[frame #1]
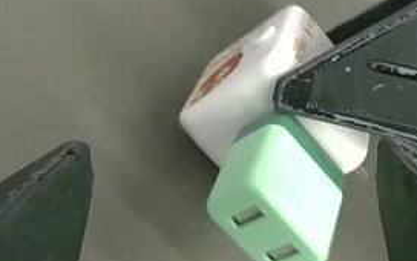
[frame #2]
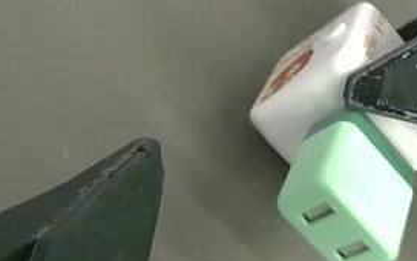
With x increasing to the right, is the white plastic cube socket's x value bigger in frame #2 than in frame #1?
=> yes
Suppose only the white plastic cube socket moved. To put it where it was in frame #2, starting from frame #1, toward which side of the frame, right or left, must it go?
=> right
